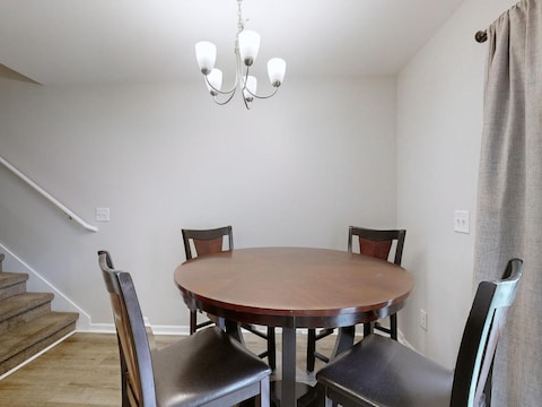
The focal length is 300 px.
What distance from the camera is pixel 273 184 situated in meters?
2.70

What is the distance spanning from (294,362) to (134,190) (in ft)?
7.26

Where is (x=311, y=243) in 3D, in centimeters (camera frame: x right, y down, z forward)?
(36, 36, 270)

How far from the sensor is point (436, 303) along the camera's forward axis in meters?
2.04

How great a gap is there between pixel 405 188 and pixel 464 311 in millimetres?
1069

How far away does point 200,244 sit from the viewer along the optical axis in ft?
7.51

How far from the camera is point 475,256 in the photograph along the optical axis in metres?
1.43

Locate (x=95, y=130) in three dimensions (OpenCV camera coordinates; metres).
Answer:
(-1.65, -0.68, 2.73)

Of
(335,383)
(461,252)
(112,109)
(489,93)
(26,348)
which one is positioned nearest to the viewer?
(335,383)

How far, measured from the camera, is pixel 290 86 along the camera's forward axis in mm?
2668

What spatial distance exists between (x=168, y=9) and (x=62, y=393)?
8.03 ft

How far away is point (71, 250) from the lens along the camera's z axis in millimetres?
2761

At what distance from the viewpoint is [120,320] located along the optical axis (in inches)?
40.2

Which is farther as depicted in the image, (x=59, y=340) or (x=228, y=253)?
(x=59, y=340)

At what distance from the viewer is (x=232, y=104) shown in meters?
2.68

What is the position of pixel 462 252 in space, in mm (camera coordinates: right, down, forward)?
(1117, 287, 1763)

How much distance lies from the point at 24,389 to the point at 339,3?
3077mm

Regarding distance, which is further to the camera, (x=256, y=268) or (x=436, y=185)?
(x=436, y=185)

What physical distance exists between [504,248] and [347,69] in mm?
1818

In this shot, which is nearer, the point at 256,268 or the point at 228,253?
the point at 256,268

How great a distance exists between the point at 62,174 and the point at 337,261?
2.64m

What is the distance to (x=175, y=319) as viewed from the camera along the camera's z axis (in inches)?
107

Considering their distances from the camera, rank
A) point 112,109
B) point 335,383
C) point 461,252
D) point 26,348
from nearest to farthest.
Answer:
point 335,383
point 461,252
point 26,348
point 112,109
